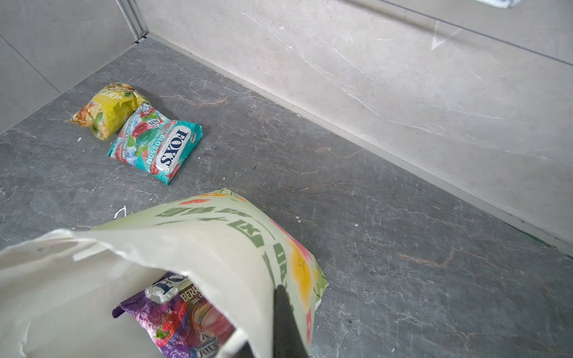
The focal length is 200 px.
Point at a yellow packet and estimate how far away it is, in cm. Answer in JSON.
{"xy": [108, 109], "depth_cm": 39.7}
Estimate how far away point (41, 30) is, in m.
0.47
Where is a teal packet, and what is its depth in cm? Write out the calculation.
Position in the image: (158, 143)
Edges: (123, 126), (187, 156)
Span in pixels = sqrt((187 - 123)^2 + (156 - 126)^2) = 71 px
Actual span: about 14.0 cm
Depth = focal length * actual span / span in pixels = 200 * 14.0 / 71 = 39.4 cm
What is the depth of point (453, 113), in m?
0.33
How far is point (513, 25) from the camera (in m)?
0.23
